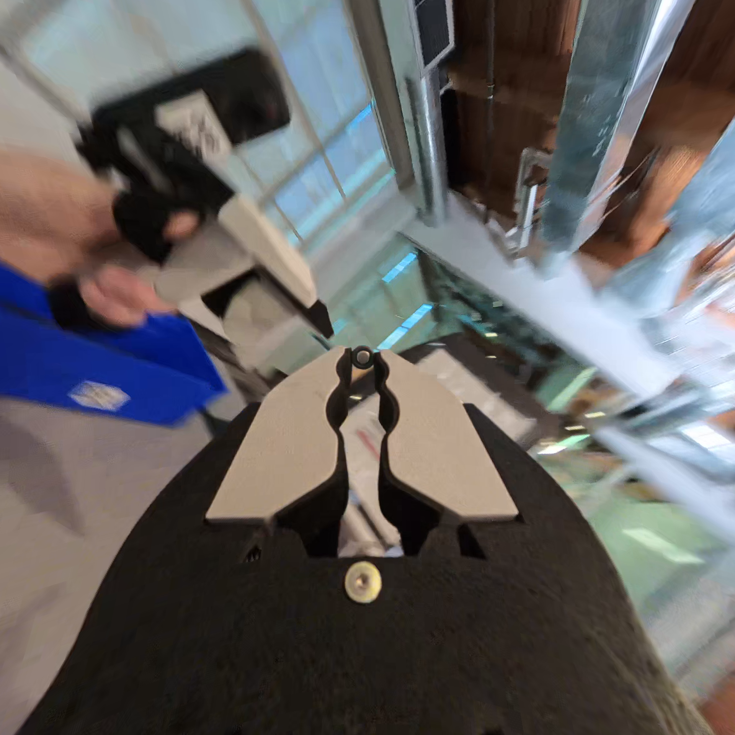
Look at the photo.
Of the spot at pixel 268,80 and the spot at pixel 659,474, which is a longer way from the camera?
the spot at pixel 659,474
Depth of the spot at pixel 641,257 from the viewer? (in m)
2.15 m
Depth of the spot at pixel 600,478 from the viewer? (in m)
3.72 m
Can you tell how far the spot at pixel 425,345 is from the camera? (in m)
0.61 m
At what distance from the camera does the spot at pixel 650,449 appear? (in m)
3.20 m
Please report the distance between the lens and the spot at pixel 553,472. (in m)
4.78 m
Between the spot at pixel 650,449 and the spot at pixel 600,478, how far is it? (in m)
0.72 m
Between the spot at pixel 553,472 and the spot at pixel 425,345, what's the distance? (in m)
5.28 m
